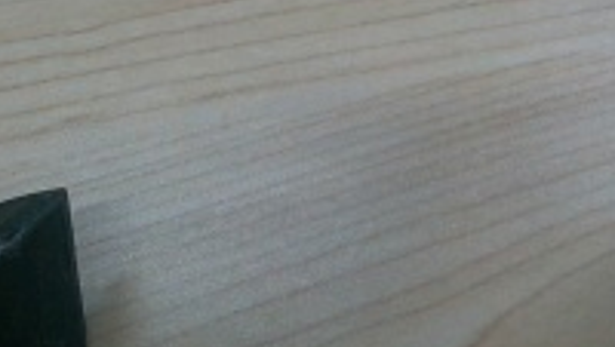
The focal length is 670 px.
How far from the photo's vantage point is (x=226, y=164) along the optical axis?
110 mm

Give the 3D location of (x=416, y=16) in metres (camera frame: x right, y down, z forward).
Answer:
(0.020, -0.029, 0.122)

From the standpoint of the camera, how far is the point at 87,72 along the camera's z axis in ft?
0.392

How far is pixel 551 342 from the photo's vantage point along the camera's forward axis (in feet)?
0.312

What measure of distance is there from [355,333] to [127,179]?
0.044 meters

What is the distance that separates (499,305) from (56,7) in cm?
9.5

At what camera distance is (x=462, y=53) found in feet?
0.387

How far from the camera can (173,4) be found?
0.125 metres

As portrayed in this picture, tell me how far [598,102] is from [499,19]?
0.023 meters

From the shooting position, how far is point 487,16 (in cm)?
12.1

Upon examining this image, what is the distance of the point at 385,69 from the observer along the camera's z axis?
117 mm

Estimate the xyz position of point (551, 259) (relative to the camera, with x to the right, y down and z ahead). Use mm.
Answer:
(38, 13, 100)

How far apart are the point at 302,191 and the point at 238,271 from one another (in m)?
0.016

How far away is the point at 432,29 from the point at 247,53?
0.110 ft

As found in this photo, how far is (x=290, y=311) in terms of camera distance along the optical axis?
0.325ft

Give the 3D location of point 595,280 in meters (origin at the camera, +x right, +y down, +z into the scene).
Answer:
(0.044, 0.016, 0.099)

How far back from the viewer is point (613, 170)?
0.350ft

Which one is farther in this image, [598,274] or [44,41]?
[44,41]

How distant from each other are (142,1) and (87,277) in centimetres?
5.3
